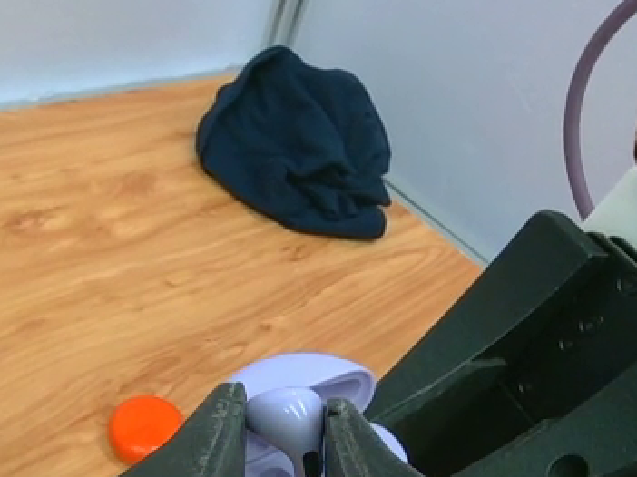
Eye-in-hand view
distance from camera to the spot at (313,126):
68 cm.
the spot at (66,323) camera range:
49 cm.
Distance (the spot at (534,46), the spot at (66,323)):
52 cm.
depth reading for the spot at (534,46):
73 cm.
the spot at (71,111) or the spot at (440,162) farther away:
The spot at (440,162).
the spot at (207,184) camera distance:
68 cm.
